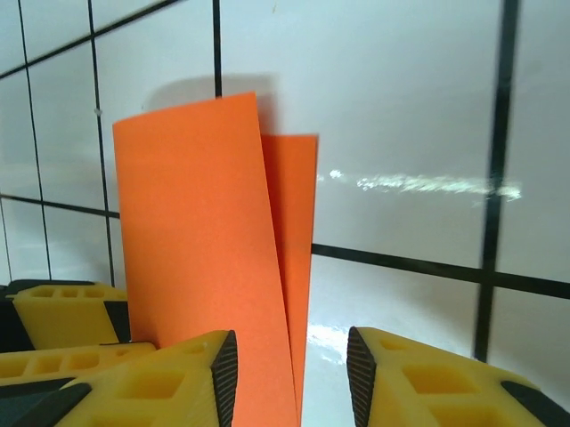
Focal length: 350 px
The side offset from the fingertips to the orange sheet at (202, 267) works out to 4 centimeters to the left.
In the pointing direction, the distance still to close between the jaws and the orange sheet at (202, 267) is 5 centimeters.
